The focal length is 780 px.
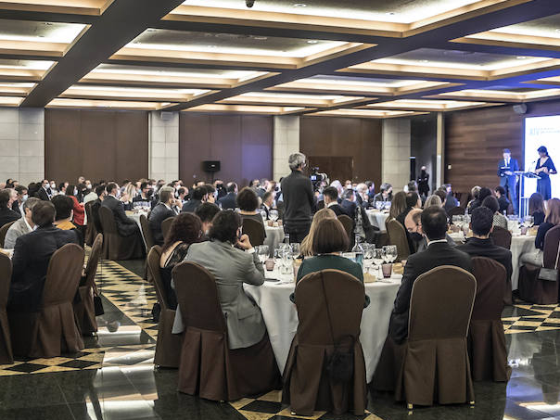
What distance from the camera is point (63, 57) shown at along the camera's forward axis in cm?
1266

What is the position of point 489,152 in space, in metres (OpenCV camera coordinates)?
(6.09, -1.67, 22.28)

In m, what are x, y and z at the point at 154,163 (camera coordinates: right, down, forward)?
(-3.77, -1.42, 24.07)

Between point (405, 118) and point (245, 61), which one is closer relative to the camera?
point (245, 61)

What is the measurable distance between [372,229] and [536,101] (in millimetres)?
10417

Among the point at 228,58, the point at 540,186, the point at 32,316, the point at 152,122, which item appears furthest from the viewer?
the point at 152,122

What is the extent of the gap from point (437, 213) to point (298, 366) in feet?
4.47

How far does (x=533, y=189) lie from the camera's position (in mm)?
20468

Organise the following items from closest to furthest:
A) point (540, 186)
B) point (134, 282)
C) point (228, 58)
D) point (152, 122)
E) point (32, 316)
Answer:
point (32, 316), point (134, 282), point (228, 58), point (540, 186), point (152, 122)

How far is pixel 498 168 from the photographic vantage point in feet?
70.8

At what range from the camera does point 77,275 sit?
685 centimetres

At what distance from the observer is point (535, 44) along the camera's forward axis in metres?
10.9

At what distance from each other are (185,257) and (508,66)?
10667mm

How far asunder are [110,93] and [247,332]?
14876 mm

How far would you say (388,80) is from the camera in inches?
647

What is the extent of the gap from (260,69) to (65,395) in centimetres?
903

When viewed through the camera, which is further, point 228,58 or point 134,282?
point 228,58

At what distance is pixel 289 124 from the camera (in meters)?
25.4

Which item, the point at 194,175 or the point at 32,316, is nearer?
the point at 32,316

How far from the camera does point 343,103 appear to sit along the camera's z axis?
21.3 meters

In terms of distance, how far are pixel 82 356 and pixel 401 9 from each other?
5.54 meters

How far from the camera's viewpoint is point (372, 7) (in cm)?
938

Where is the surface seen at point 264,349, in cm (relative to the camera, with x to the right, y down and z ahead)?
(-10, 97, 556)
